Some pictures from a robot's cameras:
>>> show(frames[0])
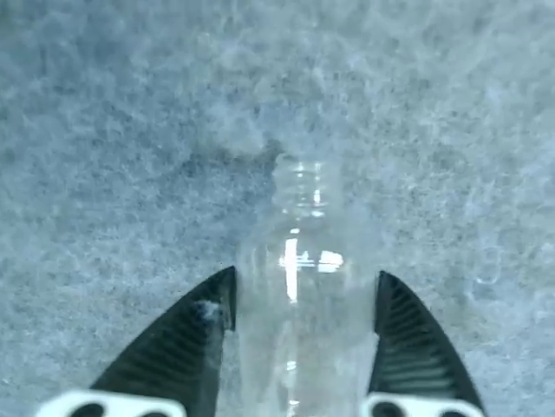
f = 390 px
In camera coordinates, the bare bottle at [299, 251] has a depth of 12.4 cm.
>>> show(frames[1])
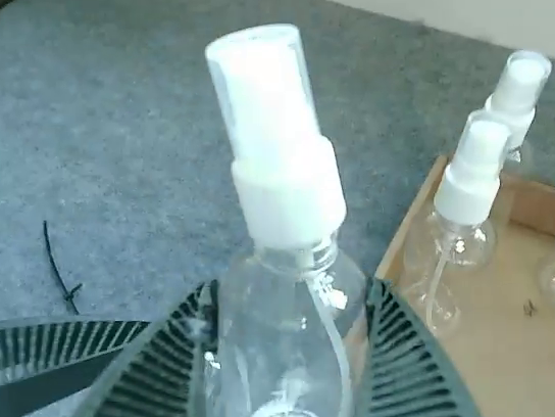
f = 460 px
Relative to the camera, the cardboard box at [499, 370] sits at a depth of 24.7 cm.
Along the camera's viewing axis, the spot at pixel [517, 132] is 20.0 cm out.
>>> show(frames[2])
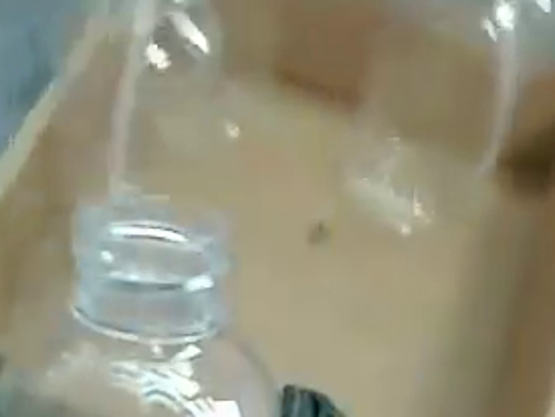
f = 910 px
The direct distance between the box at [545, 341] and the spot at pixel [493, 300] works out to 3.8 cm.
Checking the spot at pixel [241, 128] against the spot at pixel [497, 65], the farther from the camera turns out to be the spot at pixel [241, 128].
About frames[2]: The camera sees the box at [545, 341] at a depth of 24.1 cm.
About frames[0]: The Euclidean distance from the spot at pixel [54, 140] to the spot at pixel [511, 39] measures 13.6 cm.
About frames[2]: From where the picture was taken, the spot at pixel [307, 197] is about 28.8 cm away.
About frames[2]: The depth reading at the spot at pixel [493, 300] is 27.8 cm.
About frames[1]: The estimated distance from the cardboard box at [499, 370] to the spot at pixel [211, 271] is 18.5 cm.
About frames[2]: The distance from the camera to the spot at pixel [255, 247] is 27.5 cm.
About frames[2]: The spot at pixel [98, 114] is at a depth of 21.4 cm.
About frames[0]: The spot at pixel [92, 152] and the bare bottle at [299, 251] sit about 7.0 cm from each other.
